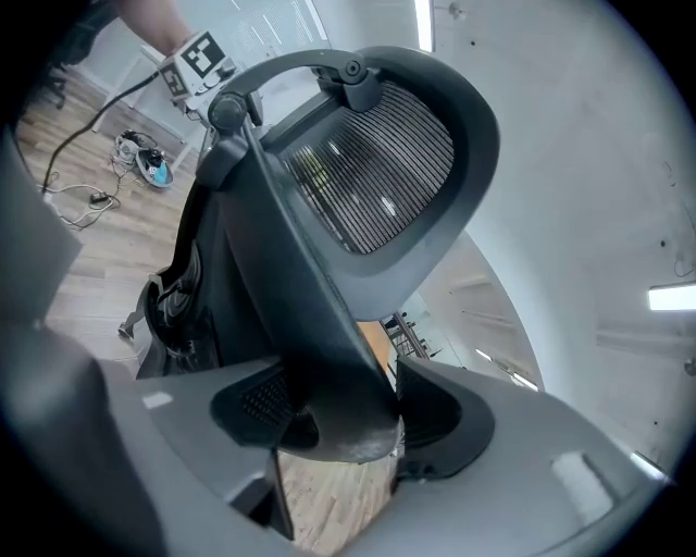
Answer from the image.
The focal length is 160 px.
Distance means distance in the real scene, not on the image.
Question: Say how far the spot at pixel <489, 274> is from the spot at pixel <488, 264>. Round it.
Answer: approximately 15 cm

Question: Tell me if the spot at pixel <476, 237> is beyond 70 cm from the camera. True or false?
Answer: true

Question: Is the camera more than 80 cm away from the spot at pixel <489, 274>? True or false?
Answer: true

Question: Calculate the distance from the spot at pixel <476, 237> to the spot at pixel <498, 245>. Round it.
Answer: approximately 29 cm

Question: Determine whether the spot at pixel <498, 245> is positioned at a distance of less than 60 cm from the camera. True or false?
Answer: false

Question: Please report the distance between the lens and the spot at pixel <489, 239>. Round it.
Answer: approximately 151 cm

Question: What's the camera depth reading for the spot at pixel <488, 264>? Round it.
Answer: approximately 151 cm

